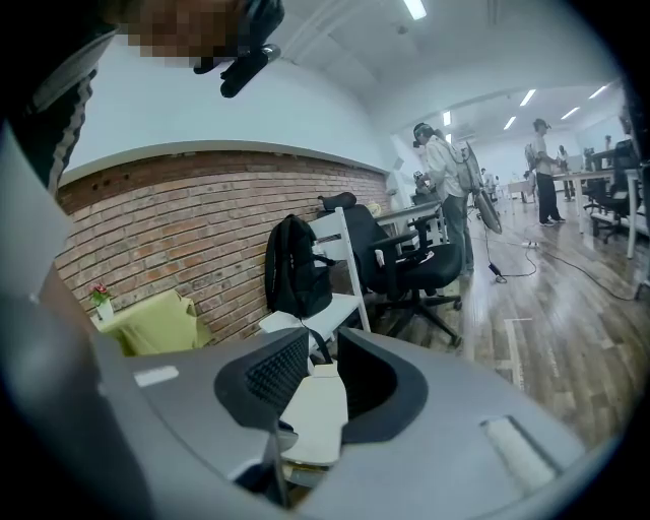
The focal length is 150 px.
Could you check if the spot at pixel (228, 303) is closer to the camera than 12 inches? no
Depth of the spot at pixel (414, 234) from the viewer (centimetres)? Roughly 54.0 centimetres from the viewpoint.
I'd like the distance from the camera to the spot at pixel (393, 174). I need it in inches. 88.1 inches from the camera.
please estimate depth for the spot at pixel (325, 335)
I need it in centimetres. I'd say 52.5 centimetres.
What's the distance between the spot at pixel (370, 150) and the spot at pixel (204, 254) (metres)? Best guess: 2.203 metres.
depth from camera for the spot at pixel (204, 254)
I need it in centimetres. 64.7 centimetres from the camera.
